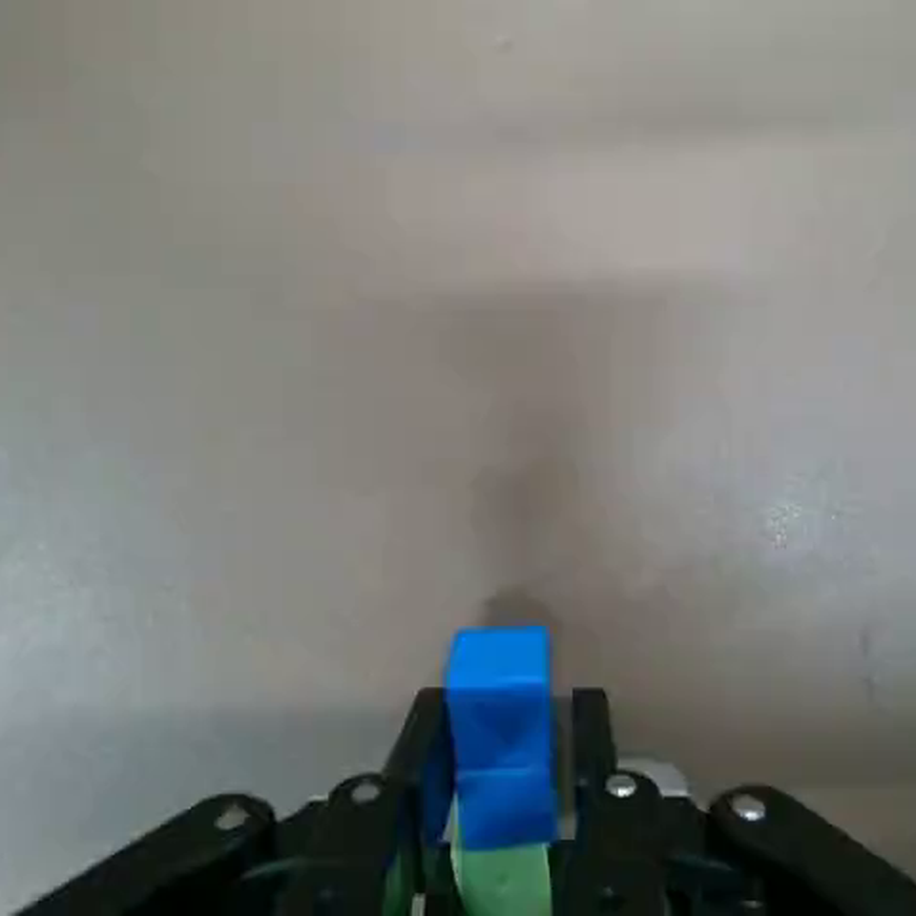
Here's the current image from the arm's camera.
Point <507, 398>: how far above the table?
0.0 centimetres
